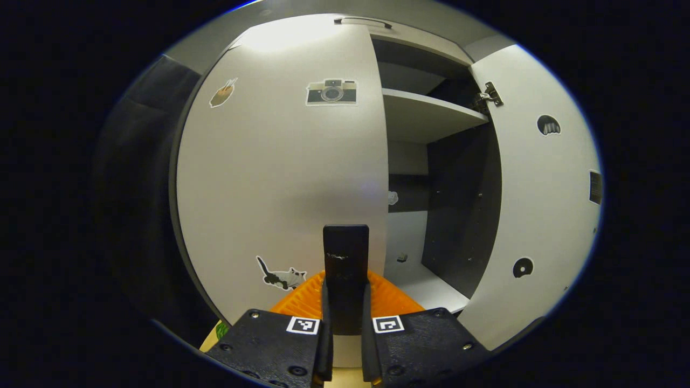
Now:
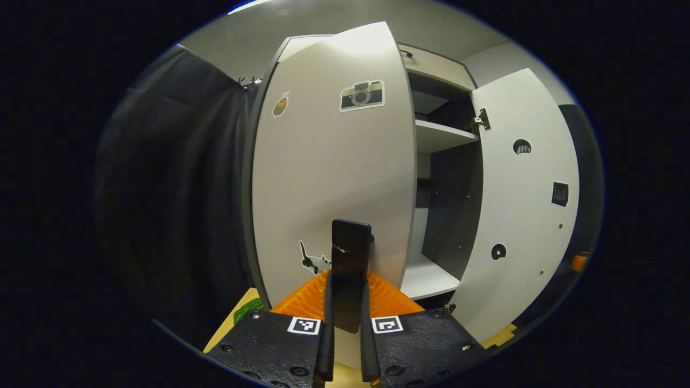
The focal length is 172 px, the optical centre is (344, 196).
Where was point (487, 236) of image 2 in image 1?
[508, 247]
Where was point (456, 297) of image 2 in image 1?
[464, 316]
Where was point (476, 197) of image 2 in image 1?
[491, 196]
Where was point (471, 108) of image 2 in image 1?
[474, 84]
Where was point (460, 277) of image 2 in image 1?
[471, 295]
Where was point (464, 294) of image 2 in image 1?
[476, 315]
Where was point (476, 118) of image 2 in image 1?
[482, 94]
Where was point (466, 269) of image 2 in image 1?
[479, 286]
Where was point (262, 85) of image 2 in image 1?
[206, 72]
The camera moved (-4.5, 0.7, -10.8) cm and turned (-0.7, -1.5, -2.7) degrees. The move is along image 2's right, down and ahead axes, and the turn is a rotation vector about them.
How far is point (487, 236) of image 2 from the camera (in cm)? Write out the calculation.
Match in image 1: (508, 247)
Lens distortion: too large to triangulate
Estimated depth ≈ 28.0 cm
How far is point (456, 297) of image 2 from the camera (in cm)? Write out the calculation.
Match in image 1: (464, 316)
Lens distortion: too large to triangulate
Estimated depth ≈ 32.7 cm
